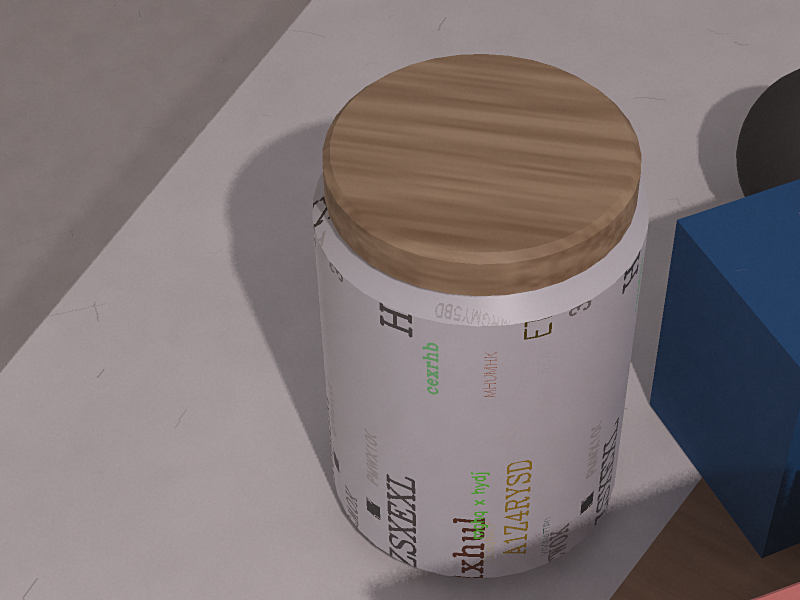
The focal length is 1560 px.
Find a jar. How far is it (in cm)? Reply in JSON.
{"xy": [478, 308], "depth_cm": 38.7}
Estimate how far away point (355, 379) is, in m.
0.426
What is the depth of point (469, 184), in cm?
39.4
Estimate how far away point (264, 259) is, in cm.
57.1
